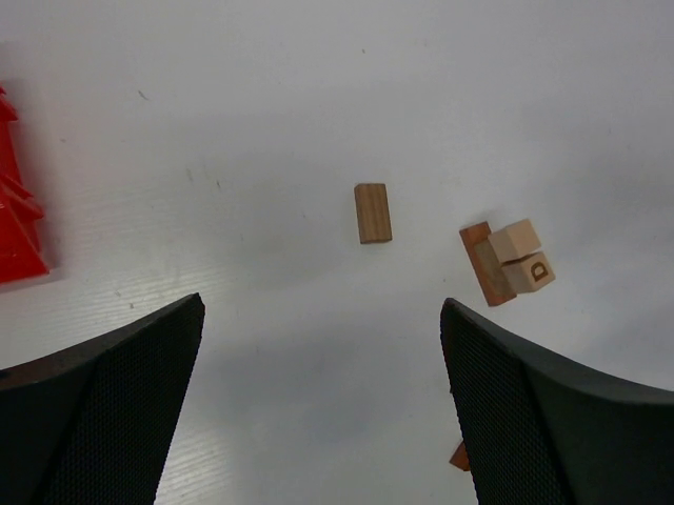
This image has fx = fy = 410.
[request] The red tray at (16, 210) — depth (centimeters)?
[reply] 30 centimeters
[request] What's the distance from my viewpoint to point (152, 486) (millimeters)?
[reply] 111 millimeters
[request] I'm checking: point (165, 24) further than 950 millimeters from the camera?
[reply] Nope
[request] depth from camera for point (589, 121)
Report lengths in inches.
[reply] 21 inches
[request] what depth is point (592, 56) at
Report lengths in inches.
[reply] 22 inches
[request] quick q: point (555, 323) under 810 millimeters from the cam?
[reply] Yep
